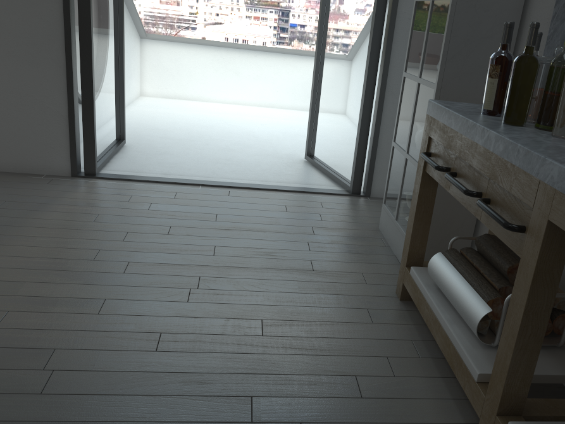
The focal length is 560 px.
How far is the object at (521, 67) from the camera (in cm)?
196.9
